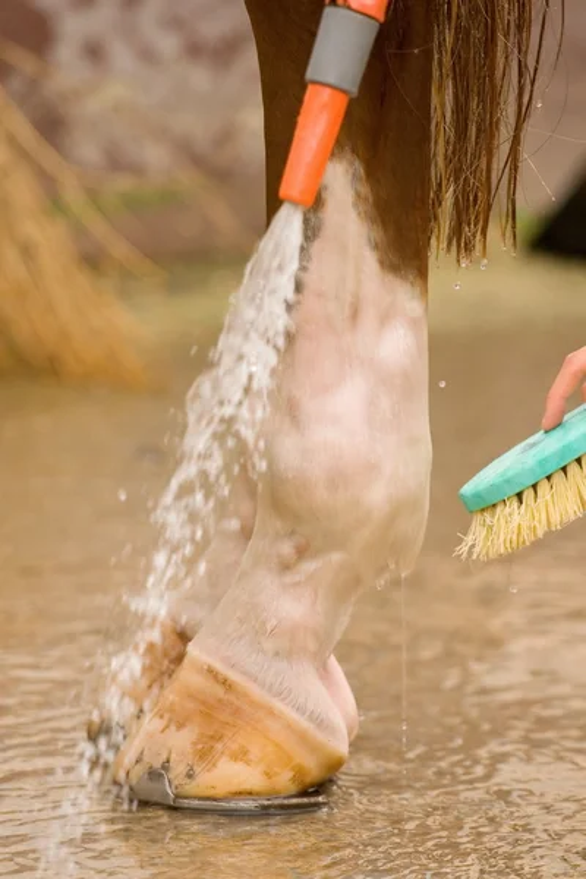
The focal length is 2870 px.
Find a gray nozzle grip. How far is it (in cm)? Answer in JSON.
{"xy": [342, 49], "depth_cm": 182.6}
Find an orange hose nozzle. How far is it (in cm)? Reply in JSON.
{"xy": [312, 142], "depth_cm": 184.5}
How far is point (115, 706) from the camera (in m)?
2.097
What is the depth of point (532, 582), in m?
2.650
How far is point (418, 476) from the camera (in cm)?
202.3
